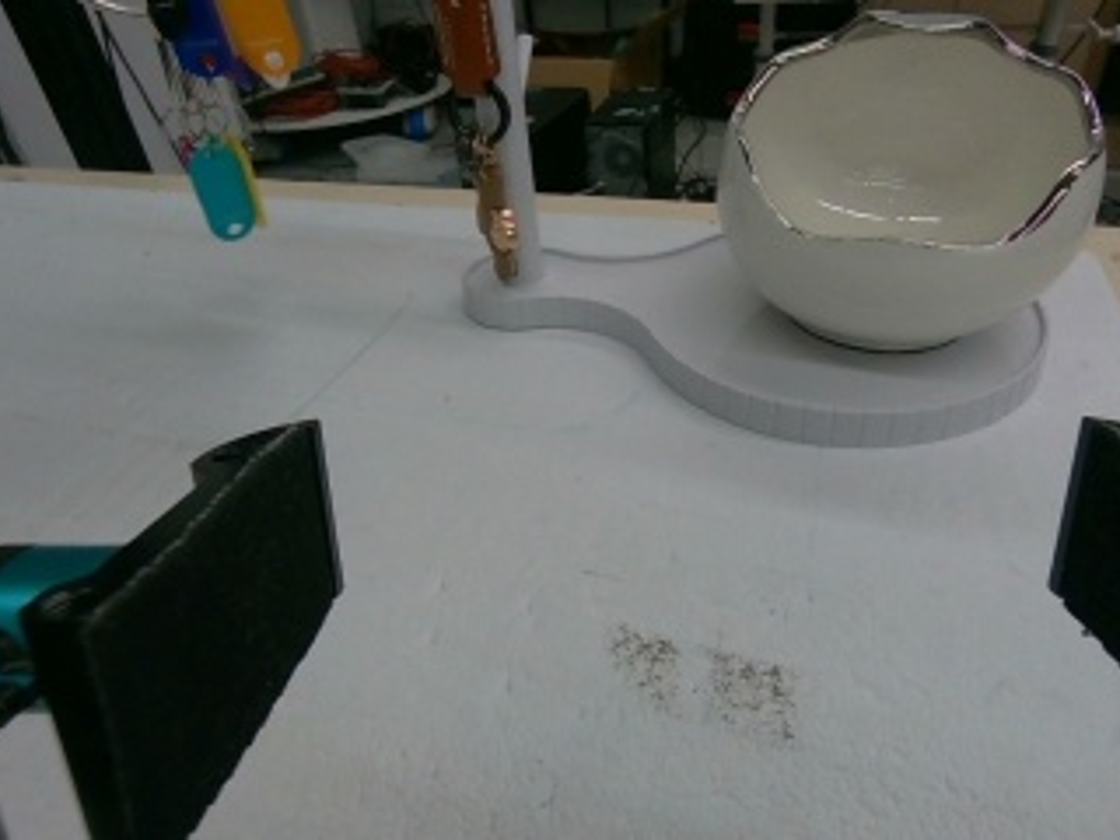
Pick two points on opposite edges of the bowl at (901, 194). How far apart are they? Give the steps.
Physical size: about 12.5 cm
Opposite edges: (719, 173), (1100, 191)
Apparent size = sqrt((1100 - 719)^2 + (191 - 173)^2) = 381 px
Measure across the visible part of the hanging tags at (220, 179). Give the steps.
Physical size: about 3.8 cm
Opposite edges: (207, 145), (242, 233)
Apparent size = sqrt((242 - 207)^2 + (233 - 145)^2) = 95 px
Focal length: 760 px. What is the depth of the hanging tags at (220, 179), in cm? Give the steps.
Depth = focal length * physical size / apparent size = 760 * 3.8 / 95 = 30.4 cm
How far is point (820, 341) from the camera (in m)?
0.301
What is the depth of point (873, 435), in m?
0.268
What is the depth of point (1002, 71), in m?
0.283
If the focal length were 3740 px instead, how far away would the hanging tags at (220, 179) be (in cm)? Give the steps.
Depth = focal length * physical size / apparent size = 3740 * 3.8 / 95 = 149.6 cm
